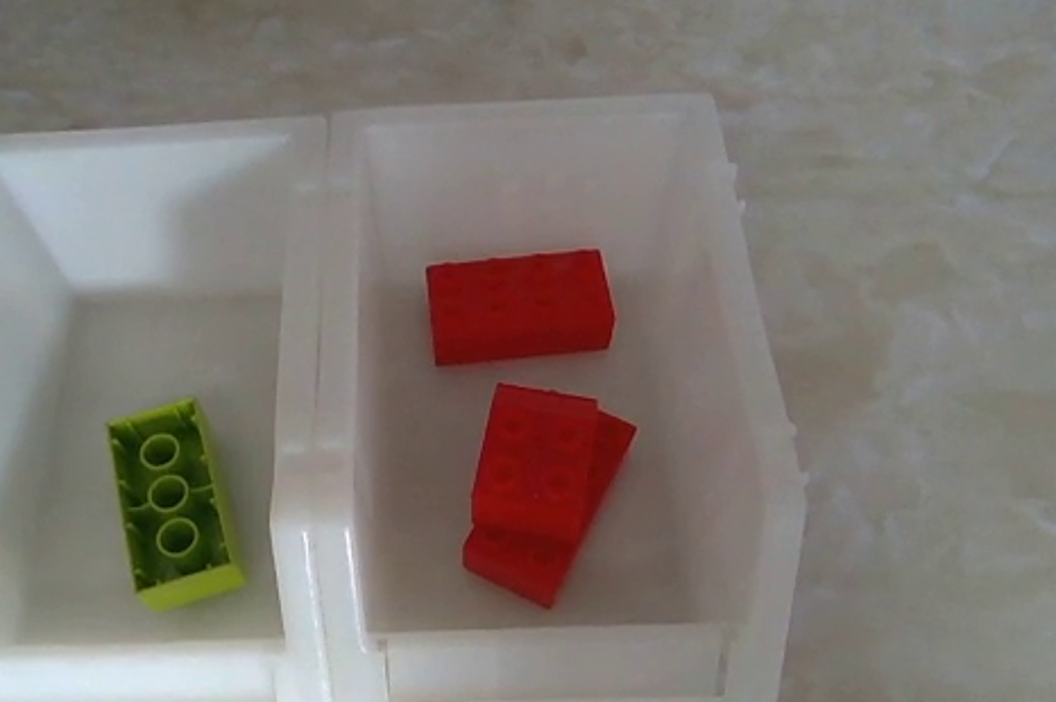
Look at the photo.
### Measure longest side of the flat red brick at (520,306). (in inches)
2.5 inches or so.

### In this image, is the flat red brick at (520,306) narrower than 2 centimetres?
No

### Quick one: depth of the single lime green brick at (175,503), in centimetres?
29.5 centimetres, roughly.

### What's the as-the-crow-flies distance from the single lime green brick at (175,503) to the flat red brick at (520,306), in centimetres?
That's roughly 13.5 centimetres.

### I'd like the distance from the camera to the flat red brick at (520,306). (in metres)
I'd say 0.312 metres.

